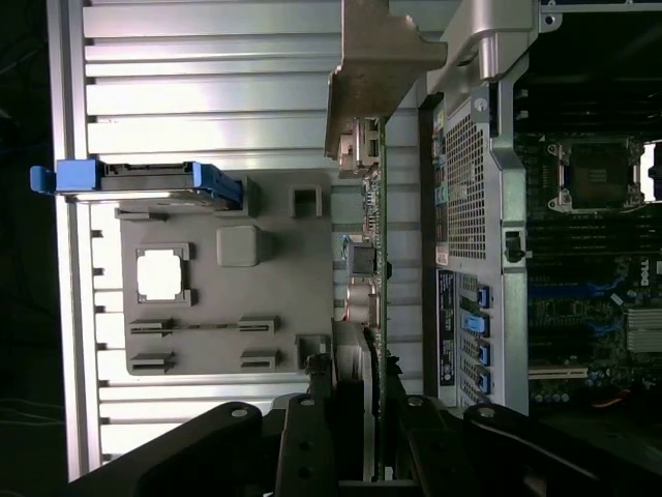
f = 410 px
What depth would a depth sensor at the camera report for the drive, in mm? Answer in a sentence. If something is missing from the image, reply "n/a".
The distance between the lens and the drive is 272 millimeters.
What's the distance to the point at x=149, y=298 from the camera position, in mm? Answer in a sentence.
The point at x=149, y=298 lies at roughly 409 millimeters from the camera.
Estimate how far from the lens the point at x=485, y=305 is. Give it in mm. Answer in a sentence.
Along the camera's viewing axis, the point at x=485, y=305 is 283 millimeters out.
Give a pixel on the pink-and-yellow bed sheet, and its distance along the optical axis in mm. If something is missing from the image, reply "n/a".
n/a
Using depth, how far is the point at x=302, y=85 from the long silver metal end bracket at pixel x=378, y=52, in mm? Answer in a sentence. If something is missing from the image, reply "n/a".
The 3D distance between the point at x=302, y=85 and the long silver metal end bracket at pixel x=378, y=52 comes to 353 millimeters.
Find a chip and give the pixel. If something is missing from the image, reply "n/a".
x=162, y=274
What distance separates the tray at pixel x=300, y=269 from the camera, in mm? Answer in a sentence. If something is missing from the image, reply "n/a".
Along the camera's viewing axis, the tray at pixel x=300, y=269 is 425 millimeters out.
